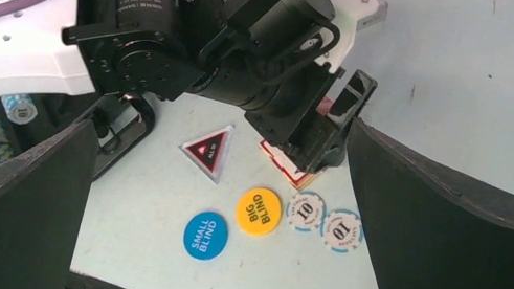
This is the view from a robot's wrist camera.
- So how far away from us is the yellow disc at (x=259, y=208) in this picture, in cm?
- approx. 47.4 centimetres
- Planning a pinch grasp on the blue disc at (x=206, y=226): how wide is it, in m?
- approx. 0.049 metres
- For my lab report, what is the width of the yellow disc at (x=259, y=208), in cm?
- approx. 4.7 centimetres
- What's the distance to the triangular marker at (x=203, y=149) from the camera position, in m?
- approx. 0.540 metres
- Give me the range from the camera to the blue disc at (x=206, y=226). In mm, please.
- approx. 486 millimetres
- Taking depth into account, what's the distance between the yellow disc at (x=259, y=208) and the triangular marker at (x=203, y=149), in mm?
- approx. 105 millimetres
